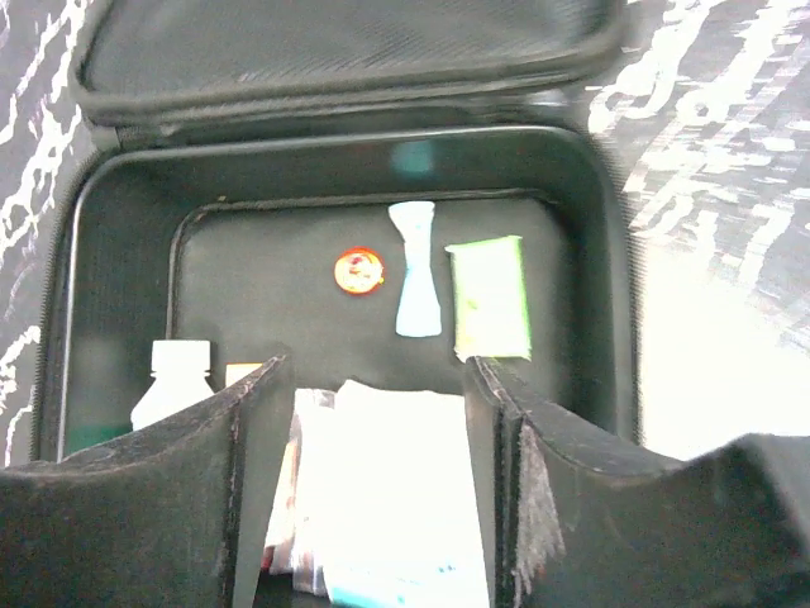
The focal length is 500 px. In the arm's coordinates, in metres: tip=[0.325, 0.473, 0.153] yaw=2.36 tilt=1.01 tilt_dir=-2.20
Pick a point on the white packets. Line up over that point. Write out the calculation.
White packets: at (386, 494)
Spot straight below the gripper: (436, 365)
Gap right in the picture ≈ -0.016 m
Gap up in the picture ≈ -0.059 m
Picture right, in the arm's axes = (cos(yaw), sin(yaw)) = (cos(2.36), sin(2.36)) = (-0.710, 0.704)
Picture up, in the arm's axes = (-sin(yaw), cos(yaw)) = (-0.704, -0.710)
Move = gap right × picture right + gap up × picture up = -0.016 × (-0.710, 0.704) + (-0.059) × (-0.704, -0.710) = (0.053, 0.031) m
Target = tip + move = (0.325, 0.473) + (0.053, 0.031) = (0.378, 0.504) m
Distance to move = √(0.053² + 0.031²) = 0.061 m
Already lined up (within 0.02 m)? 0.061 ≥ 0.02, so no
